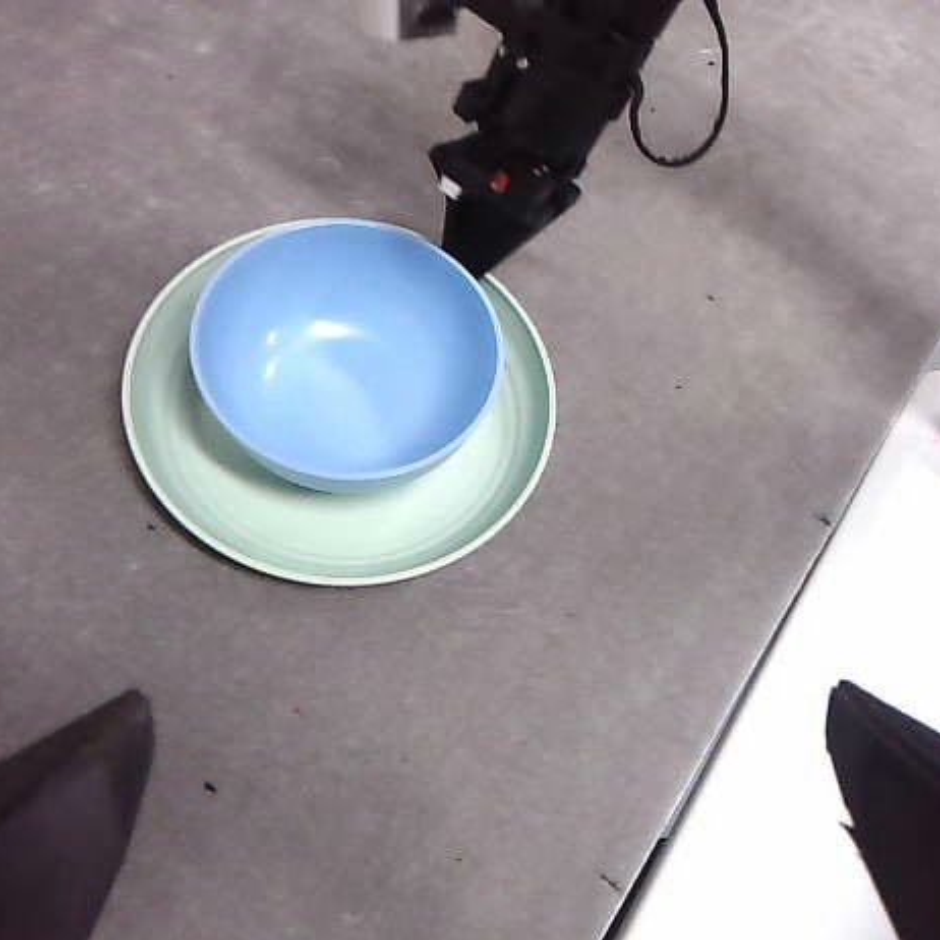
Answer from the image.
<question>Which way is the blue bowl at column 344, row 353, left or right of the gripper jaws?</question>
<answer>left</answer>
<question>Is the green plate at column 336, row 540 less than 0.6 metres from where the fingers end?</question>
<answer>yes</answer>
<question>fingertips to the blue bowl at column 344, row 353, forward component along the gripper's pointing direction only in metres?</question>
<answer>0.374 metres</answer>
